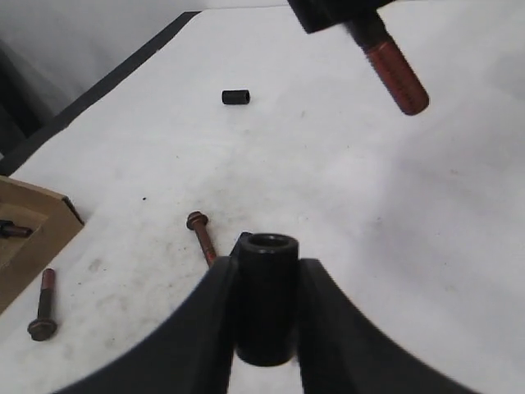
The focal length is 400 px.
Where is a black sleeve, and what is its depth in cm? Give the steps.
Pixel: (264, 308)
Endpoints: (265, 233), (265, 366)
Size in the image = 366 - 233 = 133 px
True size ≈ 3.6 cm
Distance = focal length · true size / size in the image = 400 · 3.6 / 133 = 10.8 cm
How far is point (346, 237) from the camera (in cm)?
33.0
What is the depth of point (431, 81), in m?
0.463
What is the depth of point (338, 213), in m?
0.351
